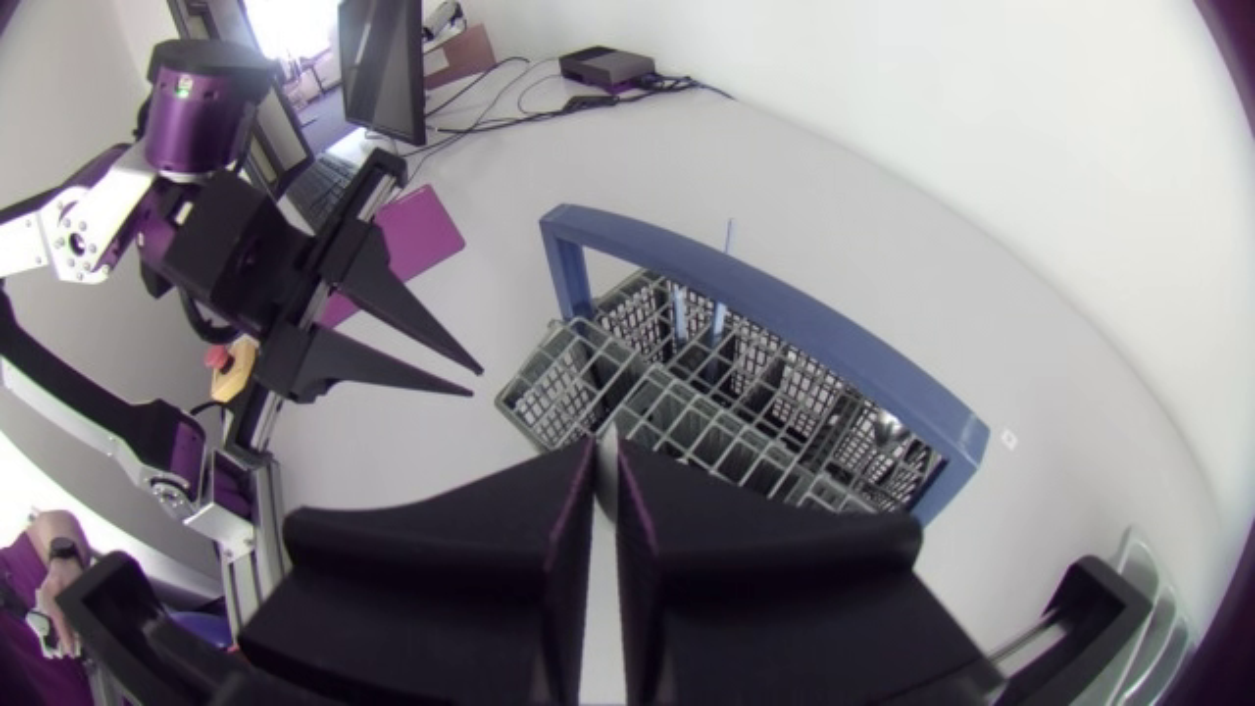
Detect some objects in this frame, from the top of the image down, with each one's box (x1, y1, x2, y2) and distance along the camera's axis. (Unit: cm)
- black computer monitor: [339, 0, 426, 145]; 67.0 cm
- black keyboard: [286, 153, 359, 231]; 80.8 cm
- purple notebook: [322, 184, 465, 328]; 60.8 cm

